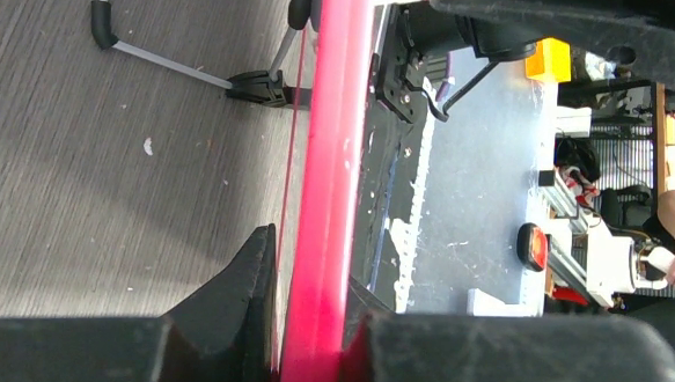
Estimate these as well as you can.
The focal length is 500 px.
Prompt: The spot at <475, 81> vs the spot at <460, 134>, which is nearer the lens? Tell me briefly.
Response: The spot at <475, 81> is in front.

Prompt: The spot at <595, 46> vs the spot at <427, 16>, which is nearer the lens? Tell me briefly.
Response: The spot at <595, 46> is in front.

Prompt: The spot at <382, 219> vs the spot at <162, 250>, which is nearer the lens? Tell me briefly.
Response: The spot at <162, 250> is in front.

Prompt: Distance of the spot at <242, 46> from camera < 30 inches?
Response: Yes.

